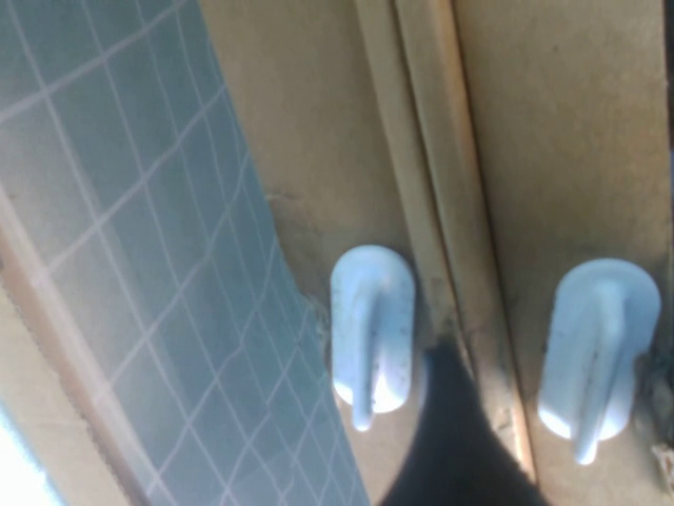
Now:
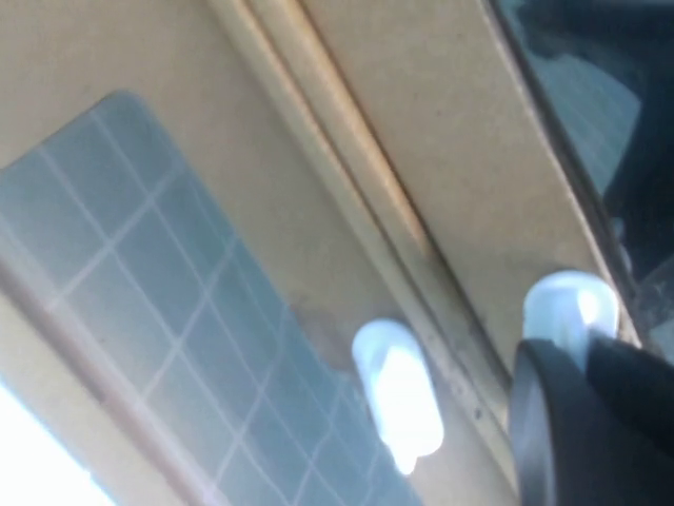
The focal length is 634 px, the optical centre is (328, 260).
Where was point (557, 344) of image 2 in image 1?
moved
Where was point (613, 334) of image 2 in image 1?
moved
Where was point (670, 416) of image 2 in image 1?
on the gripper
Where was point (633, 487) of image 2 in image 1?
on the gripper
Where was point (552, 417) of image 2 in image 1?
on the gripper
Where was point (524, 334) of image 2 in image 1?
moved
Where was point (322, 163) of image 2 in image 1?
out of view
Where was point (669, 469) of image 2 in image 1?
on the gripper
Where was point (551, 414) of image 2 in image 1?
on the gripper
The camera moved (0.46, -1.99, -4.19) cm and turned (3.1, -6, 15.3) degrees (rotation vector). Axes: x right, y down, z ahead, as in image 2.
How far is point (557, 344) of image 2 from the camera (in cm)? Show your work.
In image 1: it moved, so can't triangulate
Depth ≈ 11.0 cm
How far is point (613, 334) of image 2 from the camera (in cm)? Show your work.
In image 1: it moved, so can't triangulate
Depth ≈ 10.9 cm
